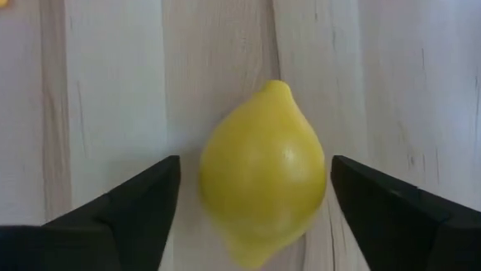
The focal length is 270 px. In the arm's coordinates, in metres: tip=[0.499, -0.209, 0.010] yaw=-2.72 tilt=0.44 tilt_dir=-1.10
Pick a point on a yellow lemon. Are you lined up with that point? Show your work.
Yellow lemon: at (263, 183)
Going straight down, the gripper lands at: (262, 167)
Offset right in the picture ~ -0.002 m
Offset up in the picture ~ -0.002 m
Picture right, in the arm's axes = (cos(yaw), sin(yaw)) = (cos(-2.72), sin(-2.72)) = (-0.912, -0.409)
Picture up, in the arm's axes = (-sin(yaw), cos(yaw)) = (0.409, -0.912)
Move = offset right * picture right + offset up * picture up = -0.002 * (-0.912, -0.409) + (-0.002) * (0.409, -0.912) = (0.001, 0.003) m
Goal = tip + move = (0.499, -0.209) + (0.001, 0.003) = (0.500, -0.206) m
Distance to move = sqrt(0.001**2 + 0.003**2) = 0.003 m
Lined up (within 0.02 m)? 0.003 < 0.02, so yes
